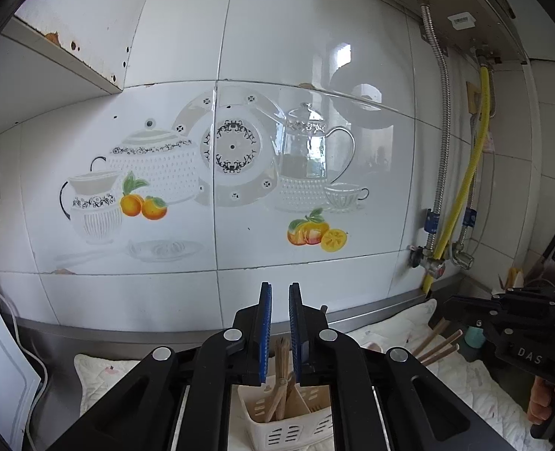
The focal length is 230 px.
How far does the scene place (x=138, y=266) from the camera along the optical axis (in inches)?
10.81

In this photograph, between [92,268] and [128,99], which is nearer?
[128,99]

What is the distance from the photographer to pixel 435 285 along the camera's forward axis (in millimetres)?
462

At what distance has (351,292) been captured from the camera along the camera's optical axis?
395mm

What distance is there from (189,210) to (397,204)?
1.096 feet

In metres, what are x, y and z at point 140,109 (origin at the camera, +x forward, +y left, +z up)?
(0.220, 0.168, 0.143)

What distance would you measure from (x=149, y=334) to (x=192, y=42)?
1.409 ft

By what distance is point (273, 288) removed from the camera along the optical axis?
34.4 centimetres

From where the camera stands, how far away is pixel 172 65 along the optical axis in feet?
0.700

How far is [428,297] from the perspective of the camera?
0.450 meters

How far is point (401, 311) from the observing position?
41.6cm

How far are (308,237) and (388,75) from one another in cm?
30.4

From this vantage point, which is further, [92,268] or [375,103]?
[375,103]

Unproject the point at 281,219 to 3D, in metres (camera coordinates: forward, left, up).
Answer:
(0.314, -0.005, 0.008)

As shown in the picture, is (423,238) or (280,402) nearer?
(280,402)

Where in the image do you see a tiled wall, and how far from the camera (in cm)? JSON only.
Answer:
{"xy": [315, 45], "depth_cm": 25.1}

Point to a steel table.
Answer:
[53, 381]

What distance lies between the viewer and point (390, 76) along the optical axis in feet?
0.962

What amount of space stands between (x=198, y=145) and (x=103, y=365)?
39.2 centimetres
